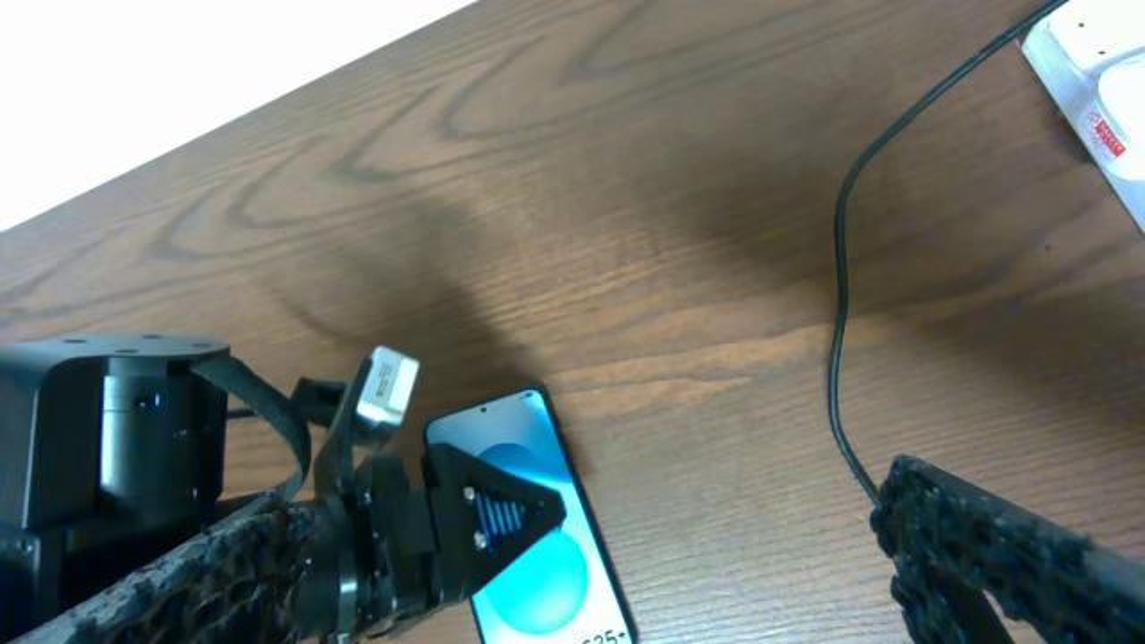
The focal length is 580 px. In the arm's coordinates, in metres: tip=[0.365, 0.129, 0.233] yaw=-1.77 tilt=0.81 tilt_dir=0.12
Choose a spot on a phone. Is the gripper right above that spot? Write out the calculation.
Phone: pixel (550, 600)
Going straight down, the gripper lands at: (708, 522)
Error right in the picture ~ -0.087 m
Error up in the picture ~ -0.042 m
Picture right, in the arm's axes = (cos(yaw), sin(yaw)) = (cos(-1.77), sin(-1.77)) = (-0.198, -0.980)
Picture up, in the arm's axes = (-sin(yaw), cos(yaw)) = (0.980, -0.198)
Move = error right * picture right + error up * picture up = -0.087 * (-0.198, -0.980) + (-0.042) * (0.980, -0.198) = (-0.024, 0.094) m
New position = tip + move = (0.365, 0.129) + (-0.024, 0.094) = (0.341, 0.223) m
Length of the move = sqrt((-0.024)**2 + 0.094**2) = 0.097 m
Lined up (within 0.02 m)? 0.097 >= 0.02, so no
